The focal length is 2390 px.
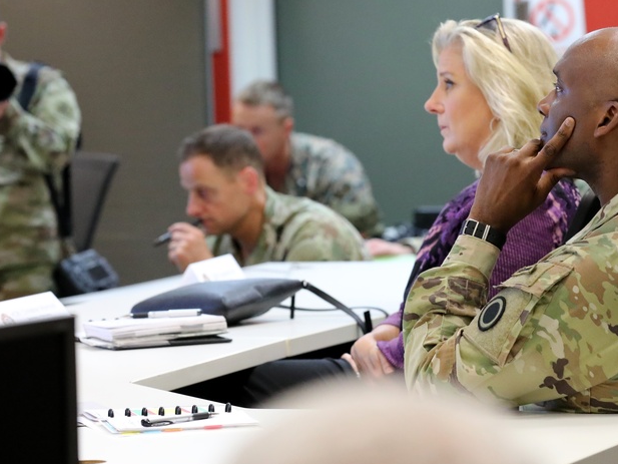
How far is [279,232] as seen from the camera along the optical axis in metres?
7.53

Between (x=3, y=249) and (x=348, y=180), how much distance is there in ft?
6.65

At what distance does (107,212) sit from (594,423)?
8.52 meters

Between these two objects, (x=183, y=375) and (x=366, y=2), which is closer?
(x=183, y=375)

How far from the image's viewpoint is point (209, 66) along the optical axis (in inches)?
456

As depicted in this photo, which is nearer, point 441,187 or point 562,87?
point 562,87

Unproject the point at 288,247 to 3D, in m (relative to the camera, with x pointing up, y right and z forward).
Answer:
(-0.05, -0.06, 7.50)

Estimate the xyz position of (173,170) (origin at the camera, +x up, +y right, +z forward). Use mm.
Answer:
(294, -651, 11532)

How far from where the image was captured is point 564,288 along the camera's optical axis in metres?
3.30

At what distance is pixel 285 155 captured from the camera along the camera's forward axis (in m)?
10.1

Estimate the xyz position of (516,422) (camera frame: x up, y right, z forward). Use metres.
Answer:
(-0.27, 0.29, 3.39)

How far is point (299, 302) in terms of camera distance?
6049 millimetres

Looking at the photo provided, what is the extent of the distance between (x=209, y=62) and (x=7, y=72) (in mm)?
3928

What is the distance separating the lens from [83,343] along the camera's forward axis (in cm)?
503

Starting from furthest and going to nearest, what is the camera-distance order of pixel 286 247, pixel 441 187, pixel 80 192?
pixel 441 187 > pixel 80 192 > pixel 286 247

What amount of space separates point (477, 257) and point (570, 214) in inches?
31.4

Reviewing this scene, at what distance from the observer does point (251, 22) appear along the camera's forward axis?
12277 millimetres

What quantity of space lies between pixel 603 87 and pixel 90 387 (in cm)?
108

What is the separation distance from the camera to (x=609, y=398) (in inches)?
133

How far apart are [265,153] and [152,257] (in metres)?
1.78

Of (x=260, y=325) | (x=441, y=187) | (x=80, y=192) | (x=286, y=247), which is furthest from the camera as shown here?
(x=441, y=187)

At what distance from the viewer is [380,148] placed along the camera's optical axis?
1222 cm

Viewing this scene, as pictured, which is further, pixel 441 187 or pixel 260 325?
pixel 441 187
